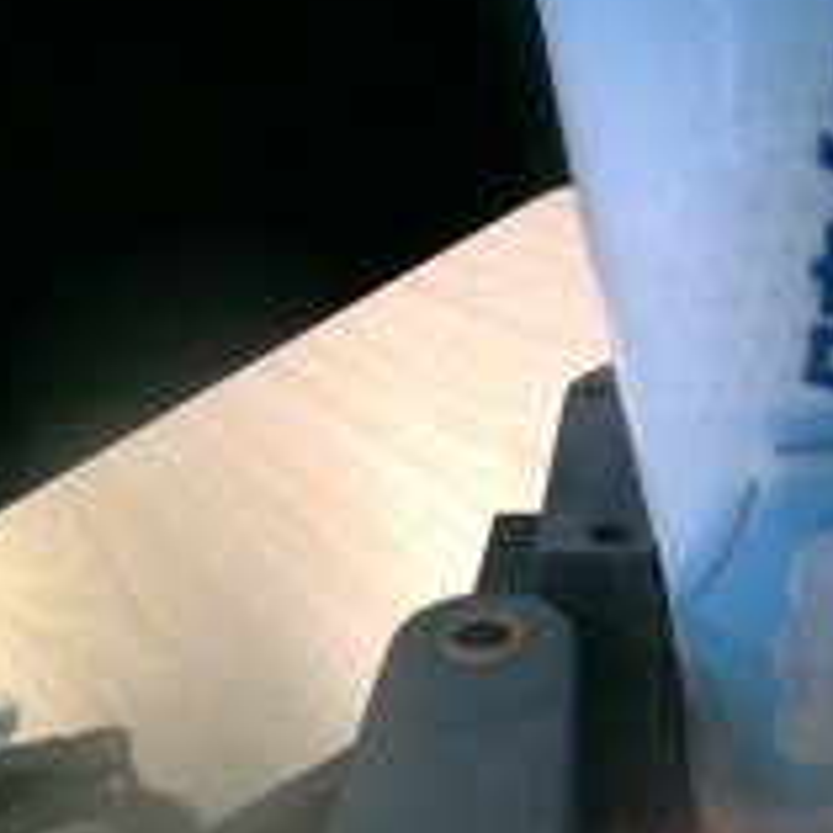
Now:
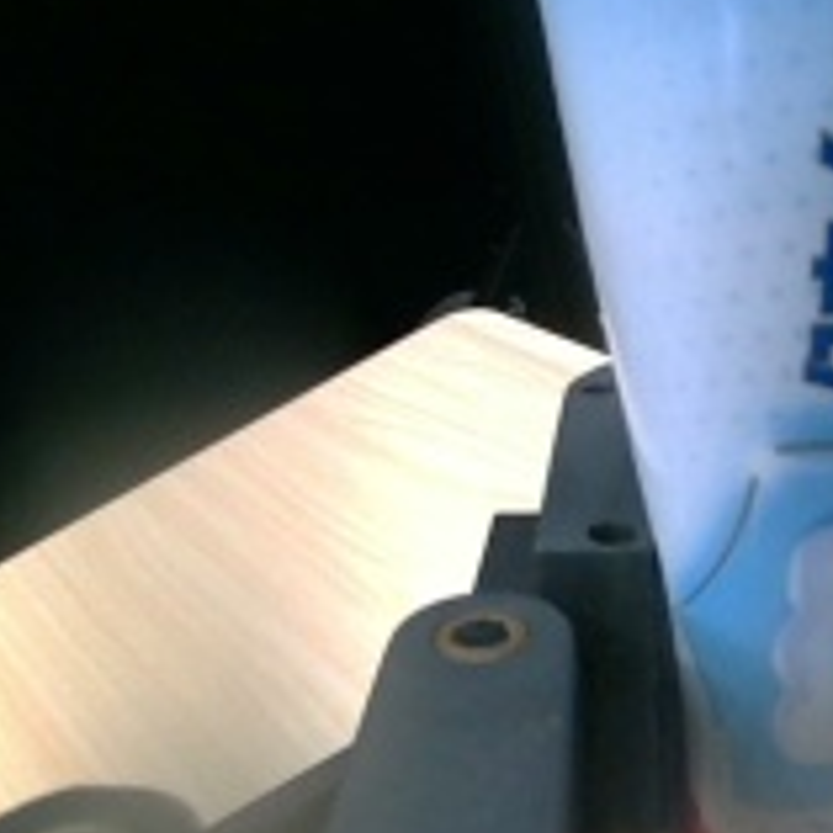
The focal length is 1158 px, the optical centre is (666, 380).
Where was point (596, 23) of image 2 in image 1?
on the gripper
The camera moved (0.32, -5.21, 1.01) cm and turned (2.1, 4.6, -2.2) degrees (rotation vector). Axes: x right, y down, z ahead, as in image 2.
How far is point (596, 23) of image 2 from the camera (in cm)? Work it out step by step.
Same point in image 1: it moves with the camera, so can't triangulate
Estimated depth: about 5.6 cm
